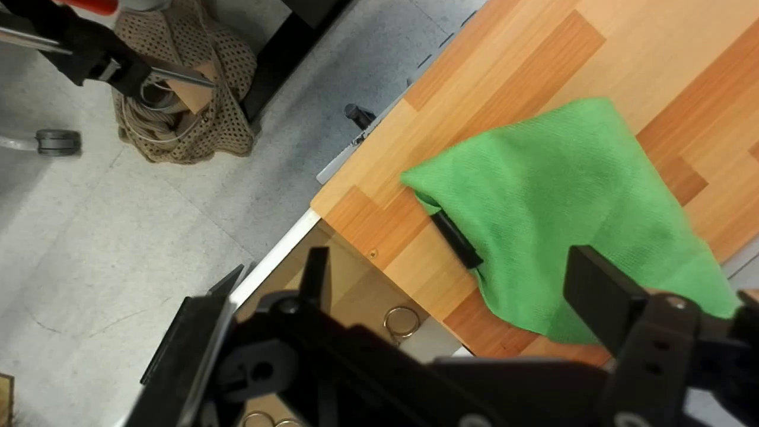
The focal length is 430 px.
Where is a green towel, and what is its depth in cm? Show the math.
Location: (547, 185)
Edges: (484, 299), (661, 181)
Size in the image = √((661 − 484)² + (299 − 181)²) = 213 px
Real size ≈ 13.8 cm
Distance from the camera = focal length × real size ÷ size in the image = 430 × 13.8 ÷ 213 = 27.9 cm
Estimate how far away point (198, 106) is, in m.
0.859
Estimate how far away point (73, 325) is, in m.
1.059
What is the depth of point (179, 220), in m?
0.983
